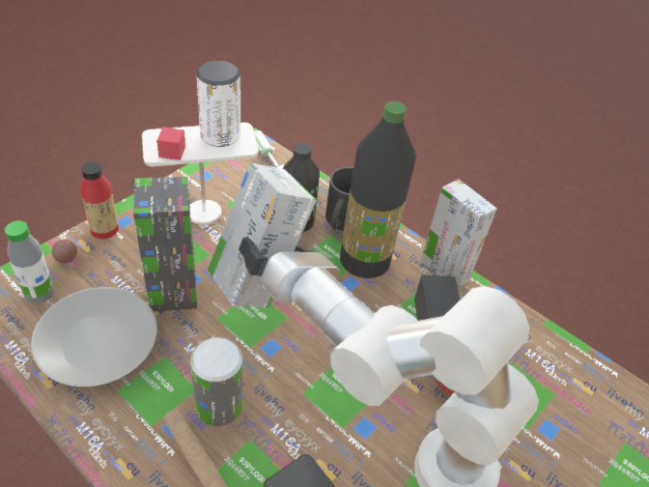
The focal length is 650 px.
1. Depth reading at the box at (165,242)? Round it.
0.90 m
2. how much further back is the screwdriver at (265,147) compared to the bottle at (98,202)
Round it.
0.24 m
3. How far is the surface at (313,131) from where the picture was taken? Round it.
2.84 m
